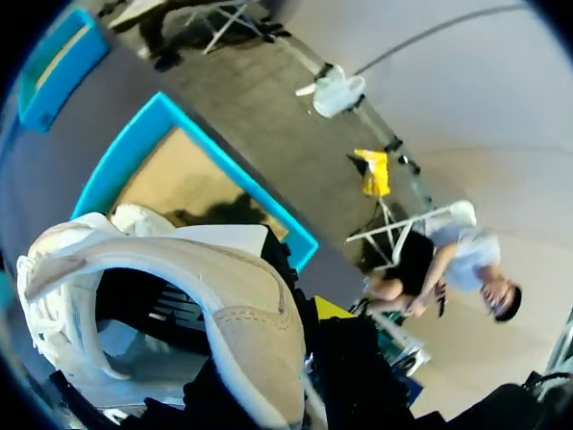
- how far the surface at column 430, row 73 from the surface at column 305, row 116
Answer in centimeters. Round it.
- 87 cm.
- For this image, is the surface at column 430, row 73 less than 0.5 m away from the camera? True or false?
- False.
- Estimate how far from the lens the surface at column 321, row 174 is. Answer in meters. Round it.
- 1.32 m.
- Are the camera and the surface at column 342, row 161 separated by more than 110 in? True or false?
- False.
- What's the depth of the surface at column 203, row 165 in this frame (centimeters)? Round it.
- 39 cm.
